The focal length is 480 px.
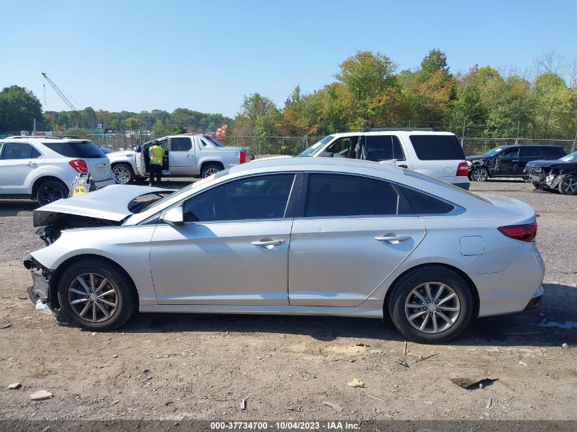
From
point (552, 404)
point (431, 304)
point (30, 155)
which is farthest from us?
point (30, 155)

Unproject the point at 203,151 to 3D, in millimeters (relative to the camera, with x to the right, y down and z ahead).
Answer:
(-2974, -2237, 16656)

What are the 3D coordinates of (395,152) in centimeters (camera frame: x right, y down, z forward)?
(242, -143, 1079)

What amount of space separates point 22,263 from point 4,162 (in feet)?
19.0

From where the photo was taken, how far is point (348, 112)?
44719 mm

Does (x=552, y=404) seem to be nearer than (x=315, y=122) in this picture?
Yes

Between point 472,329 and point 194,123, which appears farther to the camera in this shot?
point 194,123

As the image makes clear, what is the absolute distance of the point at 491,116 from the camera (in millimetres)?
41875

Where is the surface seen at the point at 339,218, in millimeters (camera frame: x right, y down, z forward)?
(467, 19, 4355)

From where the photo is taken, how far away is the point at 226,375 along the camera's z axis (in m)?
3.81

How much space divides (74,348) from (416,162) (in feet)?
27.0

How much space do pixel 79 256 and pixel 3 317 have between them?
4.22 feet

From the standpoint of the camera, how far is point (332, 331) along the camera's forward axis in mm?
4672

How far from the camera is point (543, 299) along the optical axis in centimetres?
547

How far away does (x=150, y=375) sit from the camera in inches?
150

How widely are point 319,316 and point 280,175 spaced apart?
152cm

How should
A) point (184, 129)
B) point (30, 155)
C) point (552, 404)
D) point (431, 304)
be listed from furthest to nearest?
point (184, 129)
point (30, 155)
point (431, 304)
point (552, 404)

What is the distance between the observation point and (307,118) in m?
47.9

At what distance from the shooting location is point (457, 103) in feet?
154

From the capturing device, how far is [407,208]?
438 centimetres

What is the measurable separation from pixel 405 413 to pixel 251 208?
218cm

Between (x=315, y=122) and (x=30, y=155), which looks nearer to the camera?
(x=30, y=155)

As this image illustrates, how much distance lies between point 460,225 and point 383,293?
917 mm
